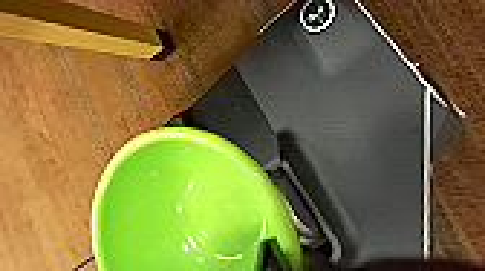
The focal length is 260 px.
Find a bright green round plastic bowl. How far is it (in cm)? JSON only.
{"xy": [189, 209], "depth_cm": 16.5}
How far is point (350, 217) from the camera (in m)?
0.399
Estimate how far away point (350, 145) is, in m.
0.401
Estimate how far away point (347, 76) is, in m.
0.400
